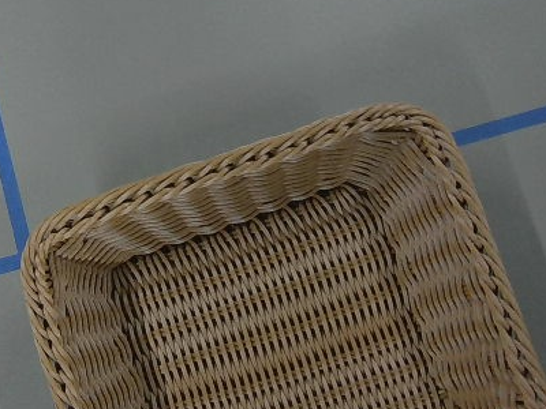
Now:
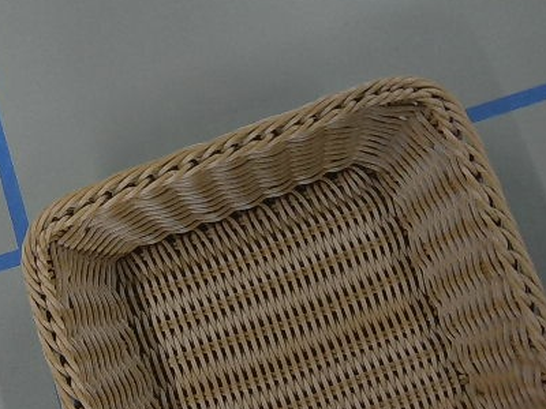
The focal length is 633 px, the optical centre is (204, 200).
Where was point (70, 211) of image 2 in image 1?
[69, 224]
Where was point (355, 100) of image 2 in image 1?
[348, 125]
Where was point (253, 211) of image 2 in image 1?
[246, 226]
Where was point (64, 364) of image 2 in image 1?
[59, 371]
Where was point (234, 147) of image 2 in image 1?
[229, 167]
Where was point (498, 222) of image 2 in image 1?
[481, 249]
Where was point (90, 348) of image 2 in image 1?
[85, 355]
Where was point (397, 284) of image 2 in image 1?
[383, 300]
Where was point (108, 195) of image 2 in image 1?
[106, 209]
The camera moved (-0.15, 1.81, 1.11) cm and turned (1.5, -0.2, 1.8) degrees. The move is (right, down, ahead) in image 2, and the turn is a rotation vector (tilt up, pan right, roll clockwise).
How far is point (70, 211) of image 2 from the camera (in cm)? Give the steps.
Same point in image 1: (69, 224)
Lens distortion: small
With the camera's turn undone = (69, 224) rotated by (-1.5, 0.2, -1.8) degrees = (72, 245)
Parallax in y = 245 − 211 = 34 px
Pixels from centre = 245 − 200 = 45 px
Depth = (focal length × move down − pixels from centre × move ahead) / parallax = (633 × 1.81 − 45 × 1.11) / 34 = (1145.73 − 49.95) / 34 = 1095.78 / 34 = 32.2 cm
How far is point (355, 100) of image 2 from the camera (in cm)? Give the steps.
Same point in image 1: (348, 125)
Lens distortion: small
With the camera's turn undone = (348, 125) rotated by (-1.5, 0.2, -1.8) degrees = (348, 137)
Parallax in y = 137 − 100 = 37 px
Pixels from centre = 137 − 200 = -63 px
Depth = (focal length × move down − pixels from centre × move ahead) / parallax = (633 × 1.81 − (-63) × 1.11) / 37 = (1145.73 − (-69.93)) / 37 = 1215.66 / 37 = 32.9 cm
